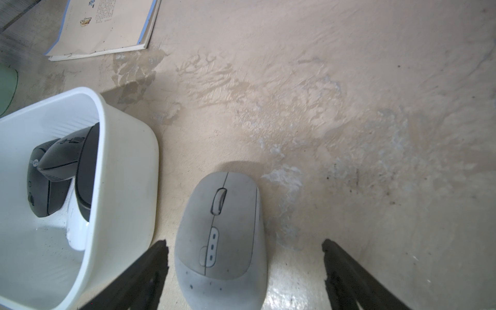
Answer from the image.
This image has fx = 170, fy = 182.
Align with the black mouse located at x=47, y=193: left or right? Left.
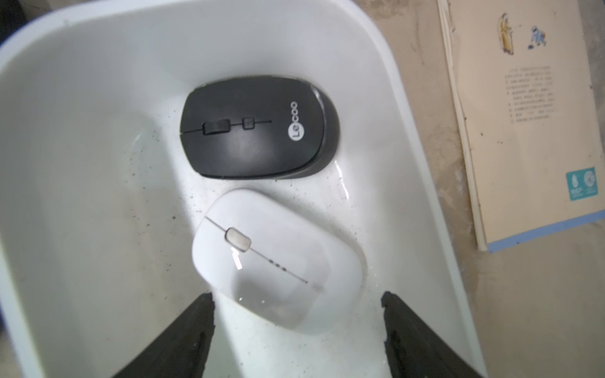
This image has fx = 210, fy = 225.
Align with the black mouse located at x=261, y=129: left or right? Left.
